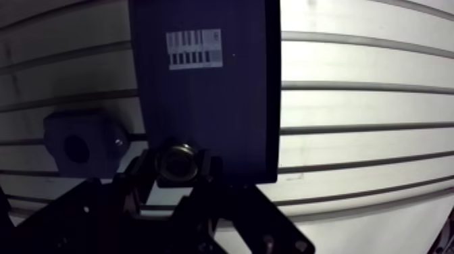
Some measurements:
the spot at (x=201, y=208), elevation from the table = 164 mm
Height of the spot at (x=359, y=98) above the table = 0 mm
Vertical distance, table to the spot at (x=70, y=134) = 25 mm
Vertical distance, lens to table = 246 mm
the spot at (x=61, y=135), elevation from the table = 25 mm
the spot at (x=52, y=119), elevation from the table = 25 mm
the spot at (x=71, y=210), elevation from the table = 165 mm
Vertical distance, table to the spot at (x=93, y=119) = 24 mm
